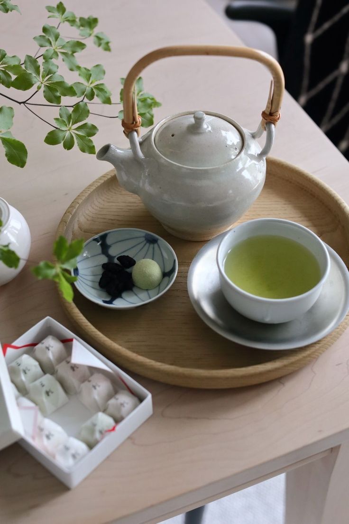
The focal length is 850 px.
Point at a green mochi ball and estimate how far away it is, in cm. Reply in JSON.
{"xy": [146, 274], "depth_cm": 81.0}
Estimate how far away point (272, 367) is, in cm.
74.1
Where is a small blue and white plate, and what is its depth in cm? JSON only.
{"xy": [110, 253], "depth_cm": 85.4}
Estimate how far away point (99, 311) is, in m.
0.81
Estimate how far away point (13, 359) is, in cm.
74.7
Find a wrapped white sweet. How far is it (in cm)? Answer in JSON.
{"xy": [50, 436], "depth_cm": 69.2}
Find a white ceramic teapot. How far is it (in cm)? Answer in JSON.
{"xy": [196, 155], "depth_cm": 80.0}
